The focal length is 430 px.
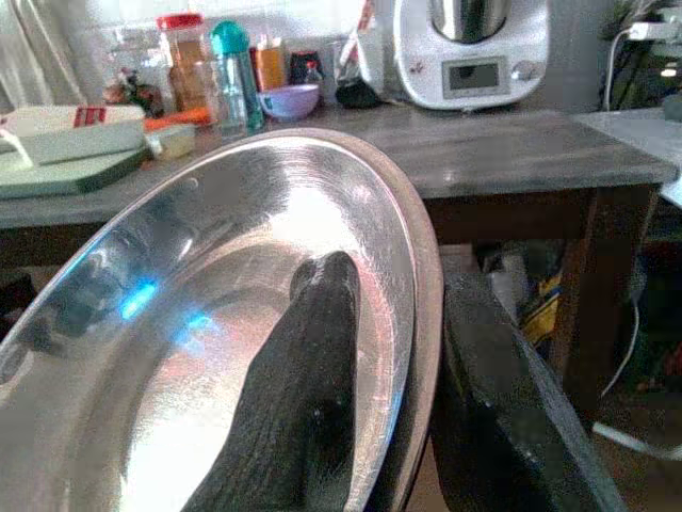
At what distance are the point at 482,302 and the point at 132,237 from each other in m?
0.15

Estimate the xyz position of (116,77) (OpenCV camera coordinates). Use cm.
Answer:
(-57.5, -43.9, 109.3)

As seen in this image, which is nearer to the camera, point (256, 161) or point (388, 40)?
point (256, 161)

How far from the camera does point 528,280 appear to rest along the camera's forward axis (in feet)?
3.47

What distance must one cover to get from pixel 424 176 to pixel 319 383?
476mm

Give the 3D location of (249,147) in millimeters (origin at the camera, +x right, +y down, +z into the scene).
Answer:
(-34, -38, 160)

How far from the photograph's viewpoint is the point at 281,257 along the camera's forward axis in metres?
0.17

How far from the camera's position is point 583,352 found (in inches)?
24.02

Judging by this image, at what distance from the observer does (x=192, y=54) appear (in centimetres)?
100.6

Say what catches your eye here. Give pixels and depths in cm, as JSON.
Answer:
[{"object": "lilac bowl", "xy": [288, 102], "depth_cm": 91.6}]

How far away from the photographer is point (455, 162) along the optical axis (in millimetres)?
549

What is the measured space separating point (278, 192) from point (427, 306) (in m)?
0.10

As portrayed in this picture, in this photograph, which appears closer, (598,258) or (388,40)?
(598,258)

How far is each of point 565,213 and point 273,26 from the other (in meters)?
0.87

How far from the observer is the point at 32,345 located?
0.16 meters

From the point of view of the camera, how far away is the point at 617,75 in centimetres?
92.0

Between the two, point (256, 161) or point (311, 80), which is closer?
point (256, 161)

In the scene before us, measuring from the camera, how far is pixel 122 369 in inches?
6.71
